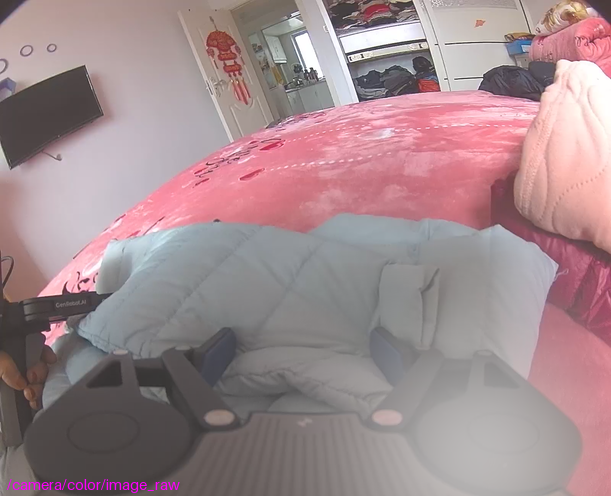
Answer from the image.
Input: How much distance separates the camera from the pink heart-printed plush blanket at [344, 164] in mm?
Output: 409
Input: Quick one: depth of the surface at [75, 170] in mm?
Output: 1142
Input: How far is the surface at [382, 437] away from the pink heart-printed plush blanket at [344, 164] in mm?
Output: 409
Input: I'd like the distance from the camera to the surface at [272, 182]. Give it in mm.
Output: 443
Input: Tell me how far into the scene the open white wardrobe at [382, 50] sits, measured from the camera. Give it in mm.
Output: 1670
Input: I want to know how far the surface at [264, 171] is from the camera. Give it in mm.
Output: 512
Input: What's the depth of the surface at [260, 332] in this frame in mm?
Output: 132
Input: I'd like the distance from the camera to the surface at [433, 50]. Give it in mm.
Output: 1489
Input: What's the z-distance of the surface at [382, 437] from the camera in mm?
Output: 49
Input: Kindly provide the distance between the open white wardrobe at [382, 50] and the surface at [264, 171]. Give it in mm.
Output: 2002
